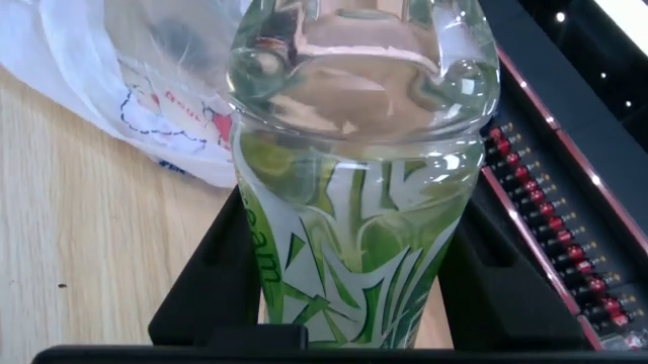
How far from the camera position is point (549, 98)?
7.167ft

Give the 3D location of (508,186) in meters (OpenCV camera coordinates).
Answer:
(1.182, 0.040, 2.086)

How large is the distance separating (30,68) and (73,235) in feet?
0.454

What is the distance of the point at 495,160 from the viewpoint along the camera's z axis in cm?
214.6

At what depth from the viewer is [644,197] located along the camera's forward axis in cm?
190.5

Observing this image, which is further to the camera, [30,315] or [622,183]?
[622,183]

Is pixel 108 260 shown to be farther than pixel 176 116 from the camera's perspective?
No

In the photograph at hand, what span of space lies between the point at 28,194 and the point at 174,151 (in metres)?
0.117

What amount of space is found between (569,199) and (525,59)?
40.11 inches

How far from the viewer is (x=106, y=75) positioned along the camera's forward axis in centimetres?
32.7

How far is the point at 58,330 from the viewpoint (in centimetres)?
20.5

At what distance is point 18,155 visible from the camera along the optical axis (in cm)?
23.8

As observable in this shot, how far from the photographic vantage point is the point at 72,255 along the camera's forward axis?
232mm

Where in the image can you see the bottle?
(353, 152)

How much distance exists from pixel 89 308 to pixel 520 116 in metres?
2.446

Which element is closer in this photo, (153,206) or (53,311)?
(53,311)

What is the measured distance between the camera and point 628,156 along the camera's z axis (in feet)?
6.515

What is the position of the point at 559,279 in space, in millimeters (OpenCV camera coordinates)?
(1124, 469, 1557)
